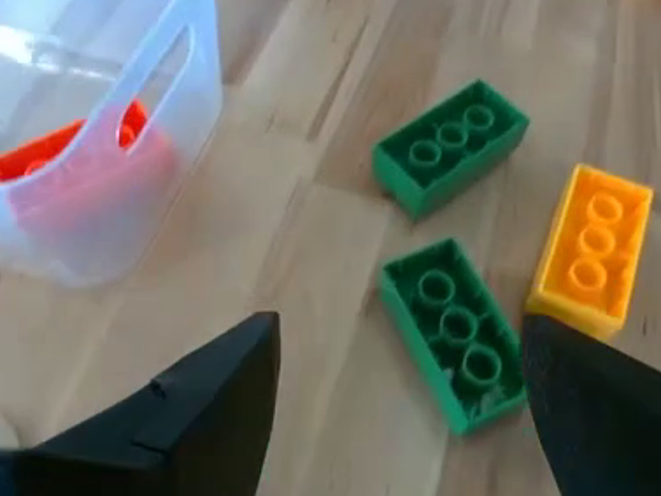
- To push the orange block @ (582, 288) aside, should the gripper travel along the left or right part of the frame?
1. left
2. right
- 2
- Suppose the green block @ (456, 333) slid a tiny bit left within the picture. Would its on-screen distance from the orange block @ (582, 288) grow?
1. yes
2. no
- 1
